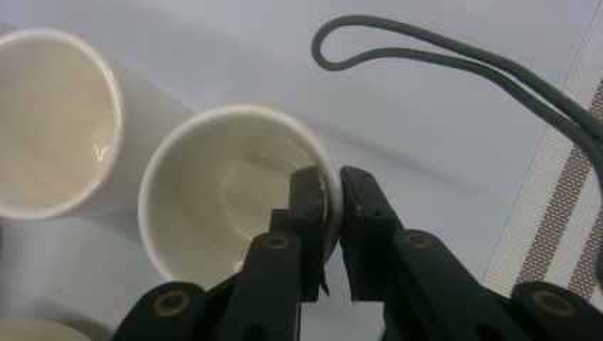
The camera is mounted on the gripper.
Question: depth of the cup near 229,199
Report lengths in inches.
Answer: I'd estimate 6.2in.

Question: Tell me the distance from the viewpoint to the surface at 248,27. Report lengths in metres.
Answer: The camera is 0.166m from the surface at 248,27.

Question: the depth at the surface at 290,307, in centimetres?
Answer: Close to 5.2cm.

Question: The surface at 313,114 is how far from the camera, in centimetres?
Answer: Somewhere near 16.1cm.

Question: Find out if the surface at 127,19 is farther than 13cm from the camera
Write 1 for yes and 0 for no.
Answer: 1

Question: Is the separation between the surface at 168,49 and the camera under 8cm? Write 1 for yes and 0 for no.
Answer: 0

